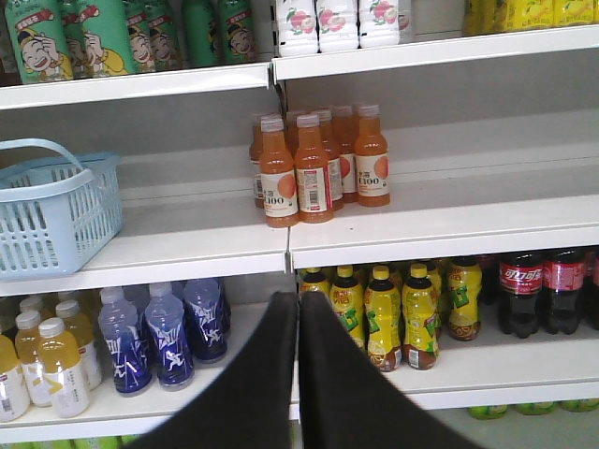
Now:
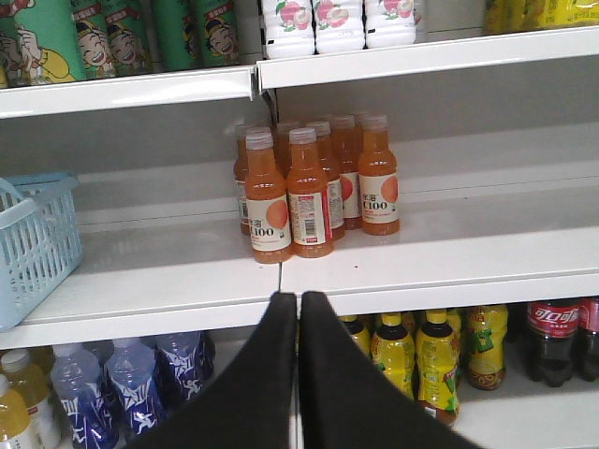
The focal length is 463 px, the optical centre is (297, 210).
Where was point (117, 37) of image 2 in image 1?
[156, 39]
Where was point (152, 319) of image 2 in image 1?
[185, 267]
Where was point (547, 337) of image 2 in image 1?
[515, 293]
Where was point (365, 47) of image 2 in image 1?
[359, 47]
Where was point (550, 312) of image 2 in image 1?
[517, 272]
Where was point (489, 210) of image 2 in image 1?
[468, 188]
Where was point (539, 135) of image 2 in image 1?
[513, 123]
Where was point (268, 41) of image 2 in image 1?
[280, 43]
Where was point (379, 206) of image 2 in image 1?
[372, 181]
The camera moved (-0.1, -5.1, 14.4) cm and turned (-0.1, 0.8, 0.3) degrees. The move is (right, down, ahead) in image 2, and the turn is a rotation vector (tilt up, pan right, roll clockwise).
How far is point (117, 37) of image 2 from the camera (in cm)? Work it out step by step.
Match in image 1: (156, 39)
Lens distortion: small
Corrected for the turn = (156, 39) rotated by (0.1, -0.8, -0.3) degrees = (148, 38)
Disparity in x = 148 - 117 = 31 px
Pixels from centre = 148 - 297 = -149 px
Depth = (focal length * move right - pixels from centre * move ahead) / disparity = (463 * (-0.1) - (-149) * 14.4) / 31 = (-46.3 - (-2145.6)) / 31 = 2099.3 / 31 = 67.7 cm
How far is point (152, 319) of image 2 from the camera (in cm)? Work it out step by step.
Match in image 1: (185, 267)
Lens distortion: small
Corrected for the turn = (185, 267) rotated by (0.1, -0.8, -0.3) degrees = (178, 267)
Disparity in y = 267 - 319 = -52 px
Pixels from centre = 267 - 210 = 57 px
Depth = (focal length * move down - pixels from centre * move ahead) / disparity = (463 * (-5.1) - 57 * 14.4) / (-52) = (-2361.3 - 820.8) / (-52) = -3182.1 / (-52) = 61.2 cm
